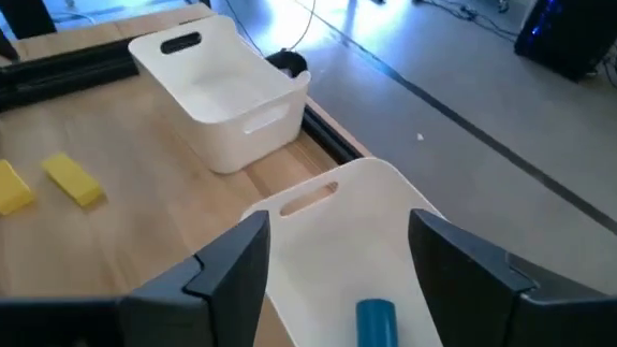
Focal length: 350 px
If you crop this photo a little at a time from the top edge, which of the blue cylinder @ x=376, y=314 or the yellow block @ x=6, y=190 gets cut off first?

The yellow block

Camera's view: is rightward or leftward the way to push the yellow block @ x=6, y=190 so it ends up touching the blue cylinder @ x=376, y=314?

Rightward

From the camera's view, which way would the yellow block @ x=6, y=190 have to be slid to move it toward the gripper, left or right?

Right

